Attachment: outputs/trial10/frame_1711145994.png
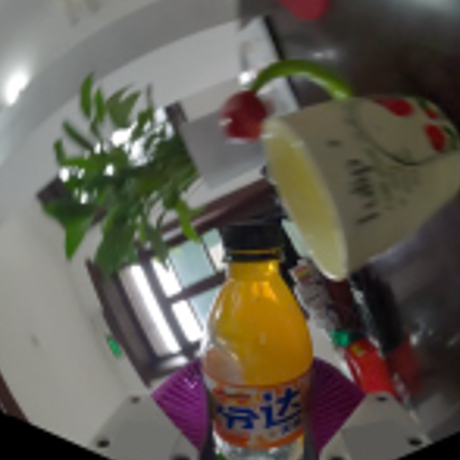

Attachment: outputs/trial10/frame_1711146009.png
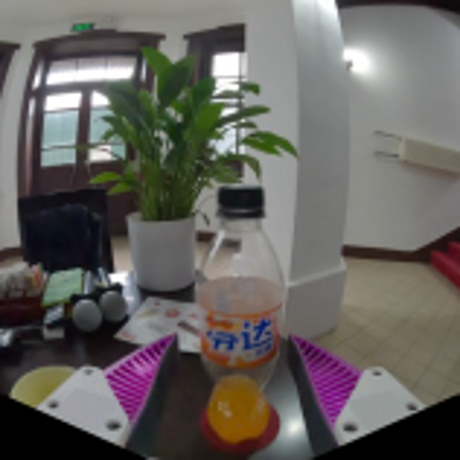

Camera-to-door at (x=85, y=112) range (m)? 3.06
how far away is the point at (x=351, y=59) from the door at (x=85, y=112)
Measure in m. 3.79
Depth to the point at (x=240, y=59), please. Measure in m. 3.19
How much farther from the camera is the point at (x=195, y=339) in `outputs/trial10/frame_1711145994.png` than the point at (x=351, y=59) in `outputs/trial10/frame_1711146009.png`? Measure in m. 1.38
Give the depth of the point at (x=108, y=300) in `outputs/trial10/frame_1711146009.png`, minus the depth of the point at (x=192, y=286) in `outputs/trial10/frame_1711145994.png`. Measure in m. -3.47
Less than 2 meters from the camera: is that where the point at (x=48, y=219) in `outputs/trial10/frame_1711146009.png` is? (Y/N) Y
